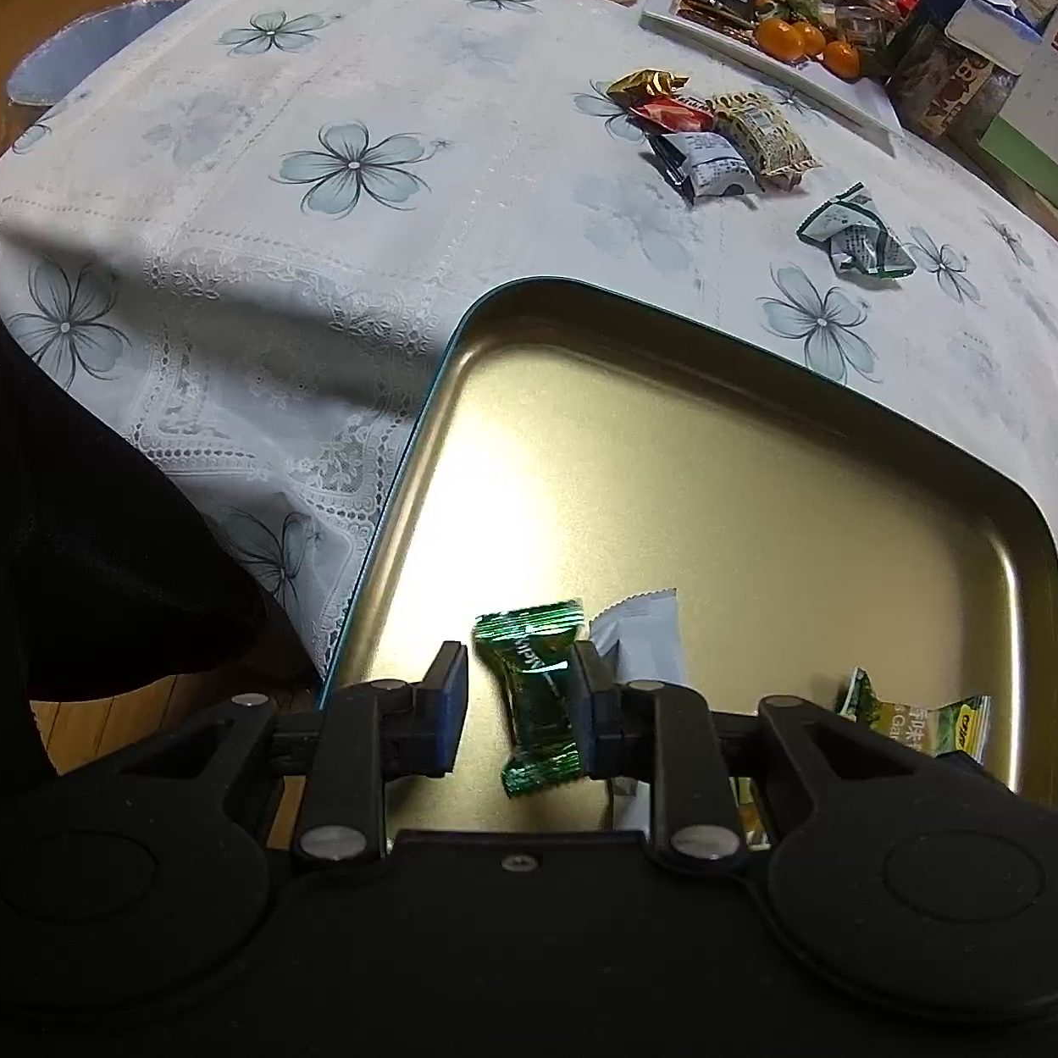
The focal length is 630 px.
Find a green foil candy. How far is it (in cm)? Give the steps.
Location: (536, 703)
Edge pixels: (524, 608), (558, 785)
Span in the image = √((558 − 524)² + (785 − 608)²) = 180 px
Real span ≈ 5.5 cm
Depth = focal length × real span / span in the image = 630 × 5.5 / 180 = 19.2 cm
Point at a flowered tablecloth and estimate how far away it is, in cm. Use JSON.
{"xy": [261, 210], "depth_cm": 25.0}
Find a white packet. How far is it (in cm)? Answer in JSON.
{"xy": [639, 634], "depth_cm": 18.8}
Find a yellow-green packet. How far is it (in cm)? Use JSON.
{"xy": [922, 719], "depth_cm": 19.1}
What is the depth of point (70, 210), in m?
0.231
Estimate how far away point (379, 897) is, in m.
0.053
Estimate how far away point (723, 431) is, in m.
0.248
